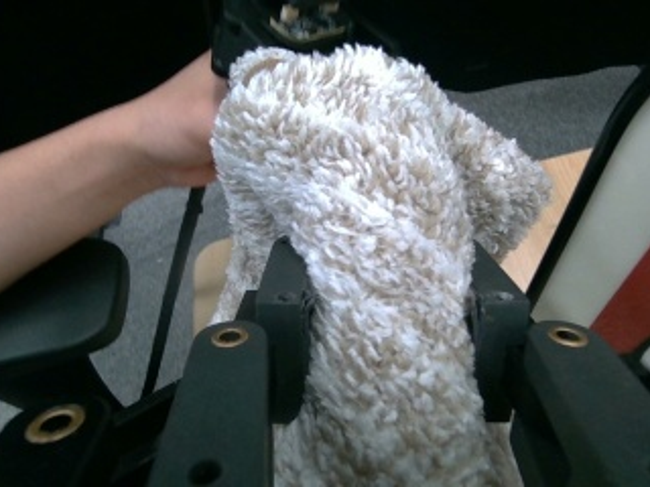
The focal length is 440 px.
Prompt: Say how much deeper point 124,356 sits than the cloth at 374,214.
Response: 1.034 m

Prompt: Depth estimate for point 281,396, please.
Response: 0.079 m

Prompt: Find the distance between point 356,343 and the camera.
Response: 0.076 m

Prompt: i need the depth for point 498,333
Response: 0.076 m

Prompt: What is the true 3D distance from point 431,177 to the cloth at 374,214?
Response: 0.013 m

Prompt: is the camera less than 0.06 m away from point 299,396
Response: no

Prompt: From where this photo was taken, how far away is point 431,177?
Response: 0.083 m

Prompt: Report the depth value at point 297,325.
Response: 0.075 m

